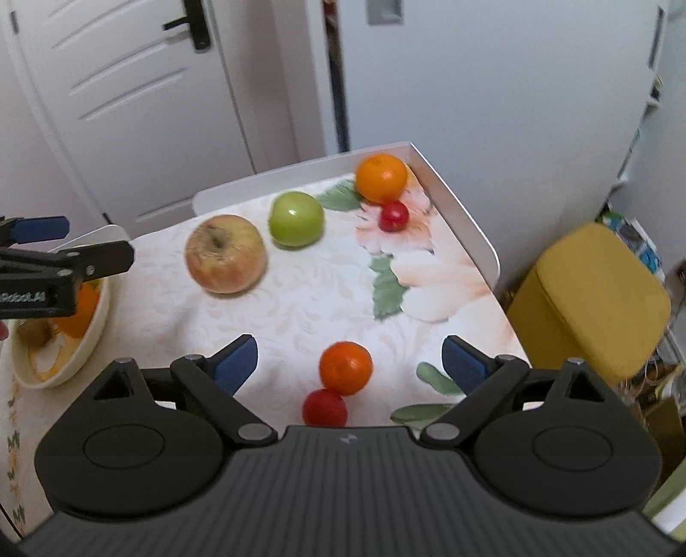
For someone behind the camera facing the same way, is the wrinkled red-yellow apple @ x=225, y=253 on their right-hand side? No.
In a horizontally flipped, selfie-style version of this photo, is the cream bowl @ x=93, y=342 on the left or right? Right.
